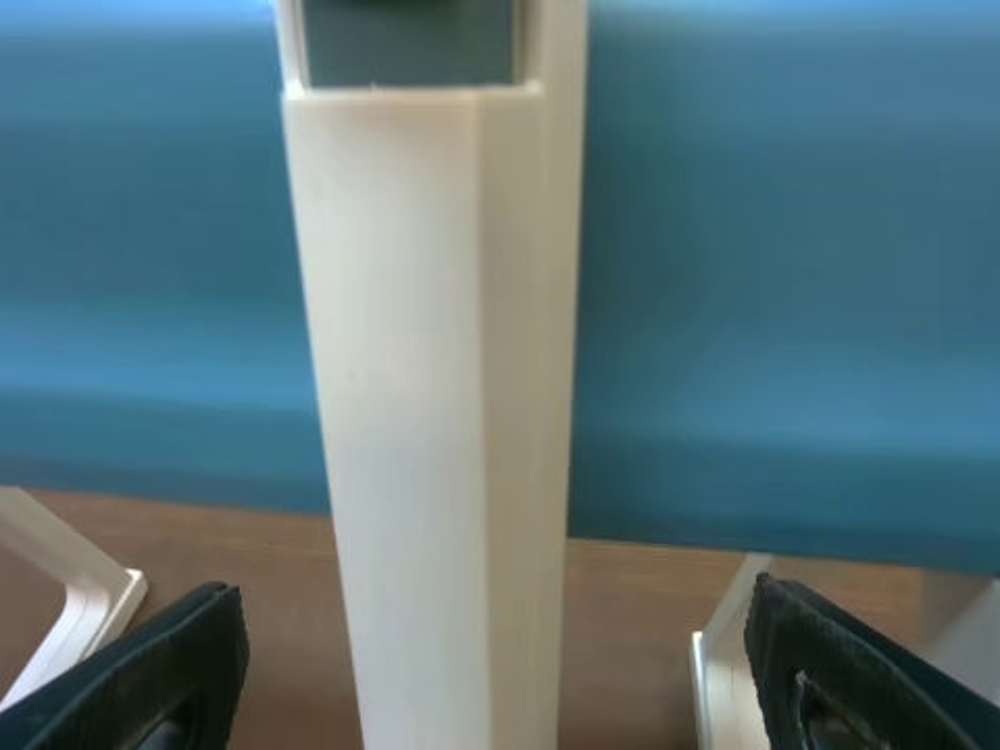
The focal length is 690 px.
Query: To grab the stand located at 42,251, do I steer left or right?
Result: left
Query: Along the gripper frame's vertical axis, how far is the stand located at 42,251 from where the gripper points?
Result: 0.046 m up
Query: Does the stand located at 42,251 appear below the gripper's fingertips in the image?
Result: no
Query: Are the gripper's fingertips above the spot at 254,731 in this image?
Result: yes
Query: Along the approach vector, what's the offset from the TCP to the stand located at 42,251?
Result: around 0.026 m
